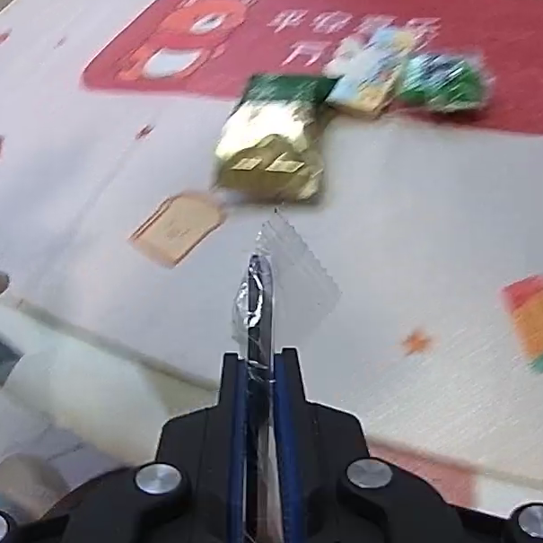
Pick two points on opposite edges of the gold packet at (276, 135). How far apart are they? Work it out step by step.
True size: about 5.3 cm
Edge pixels: (222, 129), (317, 140)
Apparent size = sqrt((317 - 222)^2 + (140 - 129)^2) = 96 px
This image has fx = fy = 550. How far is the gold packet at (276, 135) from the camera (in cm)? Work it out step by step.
Depth = focal length * true size / apparent size = 550 * 5.3 / 96 = 30.4 cm
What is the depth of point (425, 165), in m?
0.28
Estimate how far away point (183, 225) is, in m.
0.29
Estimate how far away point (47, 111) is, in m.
0.41
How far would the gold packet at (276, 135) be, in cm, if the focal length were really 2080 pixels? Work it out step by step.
Depth = focal length * true size / apparent size = 2080 * 5.3 / 96 = 114.8 cm
